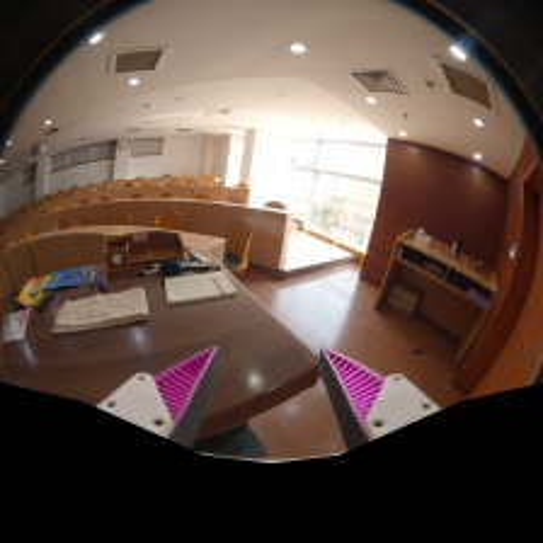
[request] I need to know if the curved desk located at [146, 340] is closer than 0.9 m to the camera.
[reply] yep
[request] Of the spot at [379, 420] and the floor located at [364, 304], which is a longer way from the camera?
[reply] My answer is the floor located at [364, 304].
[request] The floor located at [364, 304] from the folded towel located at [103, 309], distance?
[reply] roughly 2.93 m
